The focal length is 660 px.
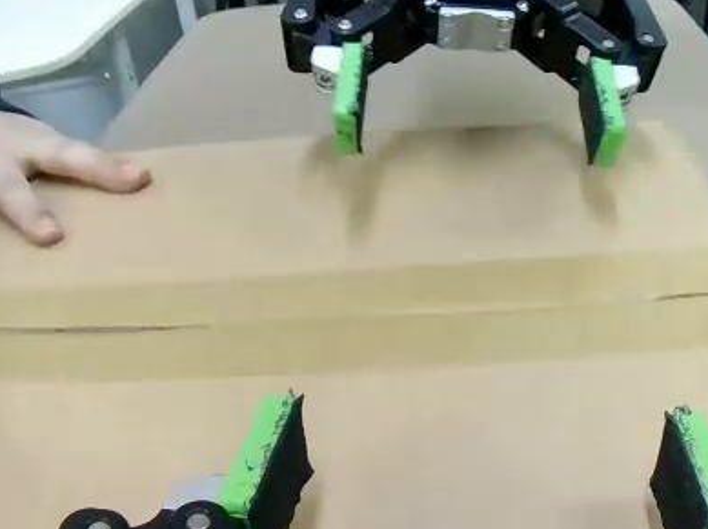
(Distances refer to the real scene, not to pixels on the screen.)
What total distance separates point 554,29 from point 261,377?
17.2 cm

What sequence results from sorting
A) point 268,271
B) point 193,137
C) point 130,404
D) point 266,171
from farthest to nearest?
point 193,137
point 266,171
point 268,271
point 130,404

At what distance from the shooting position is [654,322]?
19.0 centimetres

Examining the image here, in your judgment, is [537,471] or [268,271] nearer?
[537,471]

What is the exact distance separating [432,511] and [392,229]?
12.0cm

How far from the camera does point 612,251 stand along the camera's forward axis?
217 millimetres

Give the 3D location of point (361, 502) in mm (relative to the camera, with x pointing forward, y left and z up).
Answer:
(155, -1, -58)

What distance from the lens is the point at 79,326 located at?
0.231m

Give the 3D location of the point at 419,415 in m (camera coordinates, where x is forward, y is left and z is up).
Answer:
(0.180, -0.018, -0.042)

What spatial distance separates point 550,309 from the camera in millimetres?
202

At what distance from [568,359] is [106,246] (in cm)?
19.0

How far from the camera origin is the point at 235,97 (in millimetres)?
595

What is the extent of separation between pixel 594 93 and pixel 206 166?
0.175 m

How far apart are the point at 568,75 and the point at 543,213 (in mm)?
61

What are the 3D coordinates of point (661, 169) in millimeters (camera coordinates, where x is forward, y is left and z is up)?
(250, -126, 39)

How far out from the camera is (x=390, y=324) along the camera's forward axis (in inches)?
8.21

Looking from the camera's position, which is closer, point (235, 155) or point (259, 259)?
point (259, 259)

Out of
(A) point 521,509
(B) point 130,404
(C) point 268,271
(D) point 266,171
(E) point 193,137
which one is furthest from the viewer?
(E) point 193,137

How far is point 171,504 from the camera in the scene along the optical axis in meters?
0.110

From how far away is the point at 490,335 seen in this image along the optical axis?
0.198 metres

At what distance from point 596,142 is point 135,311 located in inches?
6.97

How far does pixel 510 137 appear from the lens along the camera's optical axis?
0.933 feet

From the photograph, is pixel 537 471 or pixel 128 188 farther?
pixel 128 188
